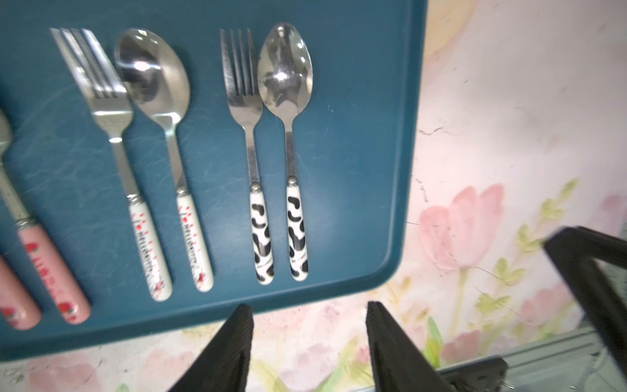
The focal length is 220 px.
The pink-handled spoon near (64, 289) is positioned to the gripper's left.
The pink-handled spoon near (64, 289) lies ahead of the gripper tips, along the gripper axis, by 1.9 in.
